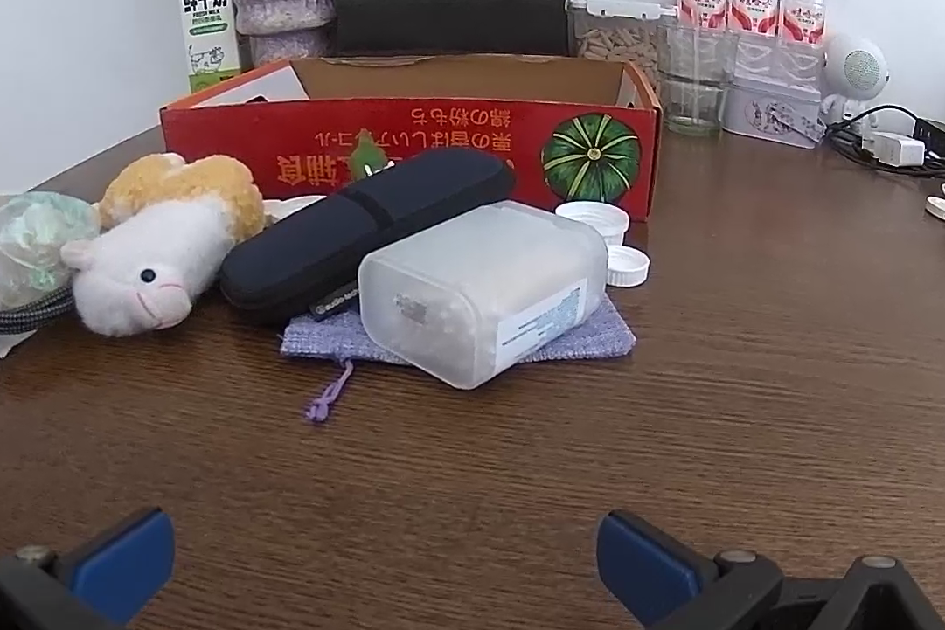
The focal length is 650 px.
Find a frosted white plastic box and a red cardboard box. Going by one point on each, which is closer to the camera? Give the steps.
Frosted white plastic box: at (475, 291), depth ≈ 21.8 cm
Red cardboard box: at (578, 129), depth ≈ 34.3 cm
Depths: 21.8 < 34.3
Answer: frosted white plastic box
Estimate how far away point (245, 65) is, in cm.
76.0
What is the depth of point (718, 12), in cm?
56.7
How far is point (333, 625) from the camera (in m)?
0.158
